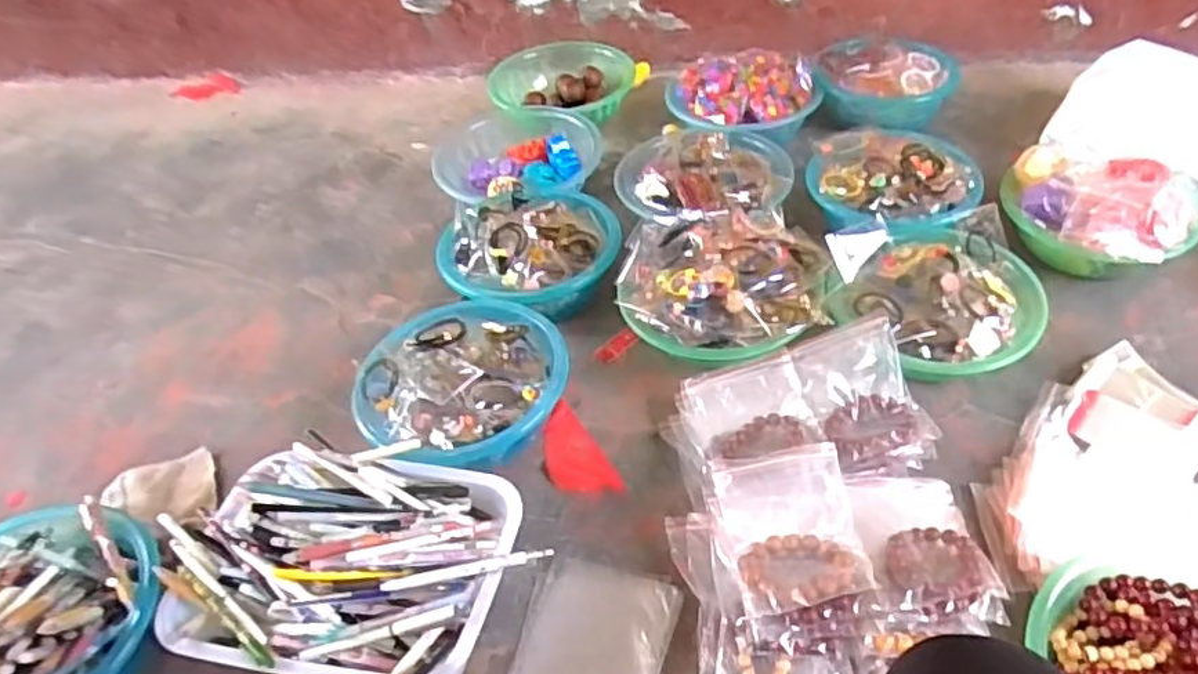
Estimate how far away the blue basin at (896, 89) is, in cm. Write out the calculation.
Edge pixels: (816, 74), (960, 80)
Real span ≈ 23.0 cm
Span in pixels = √((960 - 816)² + (80 - 74)²) = 144 px
Focal length ≈ 790 px
Distance from the camera = focal length × real span / span in pixels = 790 × 23.0 / 144 = 126.2 cm
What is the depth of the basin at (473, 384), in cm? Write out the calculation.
Edge pixels: (353, 381), (569, 381)
Real span ≈ 23.9 cm
Span in pixels = 569 - 353 = 216 px
Distance from the camera = focal length × real span / span in pixels = 790 × 23.9 / 216 = 87.4 cm
